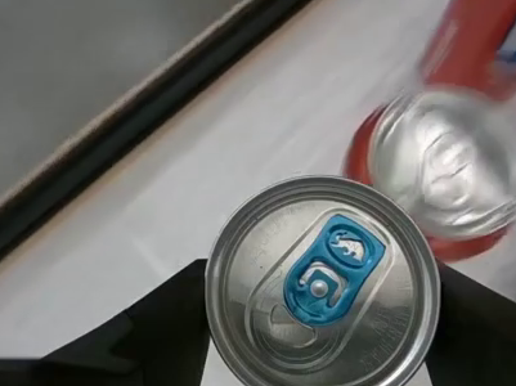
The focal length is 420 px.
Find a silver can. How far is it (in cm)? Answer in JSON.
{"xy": [324, 278], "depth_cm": 9.2}
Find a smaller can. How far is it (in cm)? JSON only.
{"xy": [433, 149], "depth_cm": 14.4}
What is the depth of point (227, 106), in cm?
29.1
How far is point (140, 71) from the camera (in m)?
1.218
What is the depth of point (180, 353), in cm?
7.5
